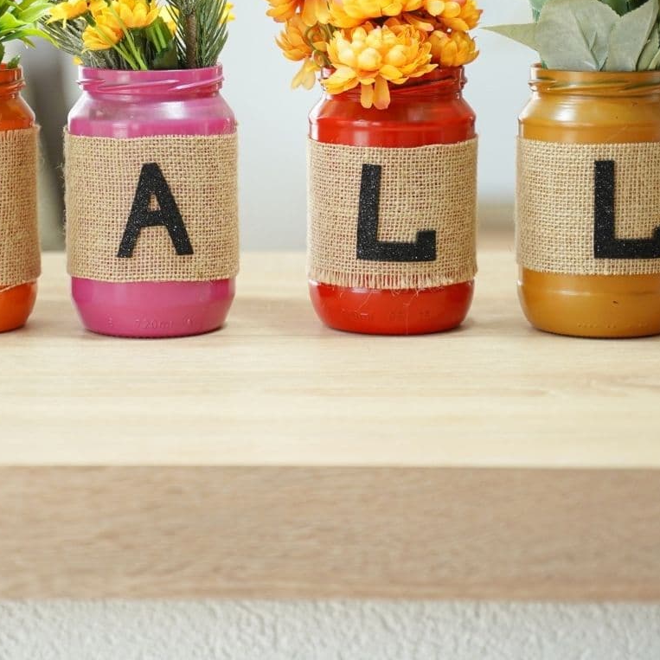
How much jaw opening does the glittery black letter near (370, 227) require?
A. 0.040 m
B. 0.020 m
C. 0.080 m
A
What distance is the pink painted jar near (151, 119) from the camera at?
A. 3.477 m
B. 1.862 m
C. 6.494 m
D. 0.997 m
D
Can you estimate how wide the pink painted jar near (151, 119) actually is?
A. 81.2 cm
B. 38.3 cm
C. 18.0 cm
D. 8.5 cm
D
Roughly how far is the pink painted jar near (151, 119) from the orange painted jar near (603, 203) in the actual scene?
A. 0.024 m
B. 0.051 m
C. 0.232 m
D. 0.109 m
C
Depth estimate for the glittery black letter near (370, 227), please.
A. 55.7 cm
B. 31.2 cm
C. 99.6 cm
C
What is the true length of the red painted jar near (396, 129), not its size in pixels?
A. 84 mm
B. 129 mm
B
